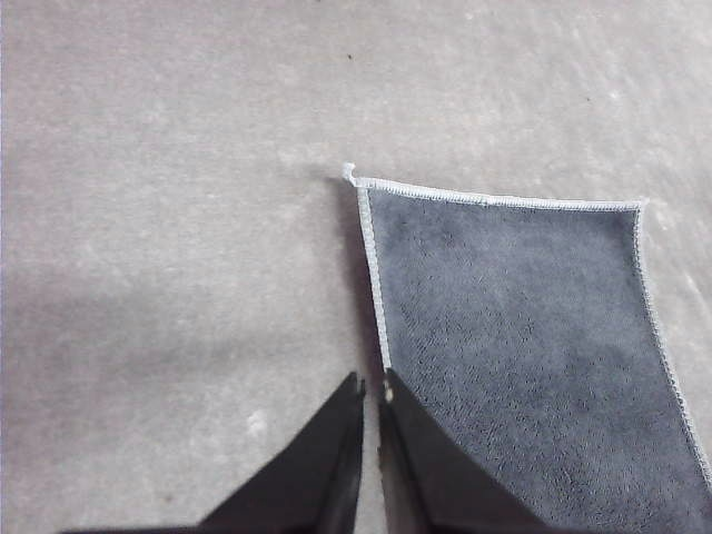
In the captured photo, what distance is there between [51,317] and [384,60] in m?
0.253

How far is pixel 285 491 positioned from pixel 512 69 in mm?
400

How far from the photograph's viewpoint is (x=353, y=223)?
0.286 m

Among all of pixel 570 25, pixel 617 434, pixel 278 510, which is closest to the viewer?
pixel 278 510

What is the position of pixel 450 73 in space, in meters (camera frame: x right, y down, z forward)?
(0.058, -0.140, 0.369)

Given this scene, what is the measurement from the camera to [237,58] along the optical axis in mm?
291

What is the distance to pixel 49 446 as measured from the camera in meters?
0.189

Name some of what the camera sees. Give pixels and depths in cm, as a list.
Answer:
- cloth [523,334]: 30.9 cm

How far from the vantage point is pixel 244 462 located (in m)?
0.217

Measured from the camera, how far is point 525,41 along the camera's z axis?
427 mm

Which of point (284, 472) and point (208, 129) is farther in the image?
point (208, 129)

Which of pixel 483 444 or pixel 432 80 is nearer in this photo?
pixel 483 444

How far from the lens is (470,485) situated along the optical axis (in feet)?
0.255

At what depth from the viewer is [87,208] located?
8.87 inches

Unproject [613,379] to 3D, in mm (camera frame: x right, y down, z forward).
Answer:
(157, 73, 328)

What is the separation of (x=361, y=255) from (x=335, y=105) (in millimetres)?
99

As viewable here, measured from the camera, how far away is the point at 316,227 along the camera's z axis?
0.274 metres
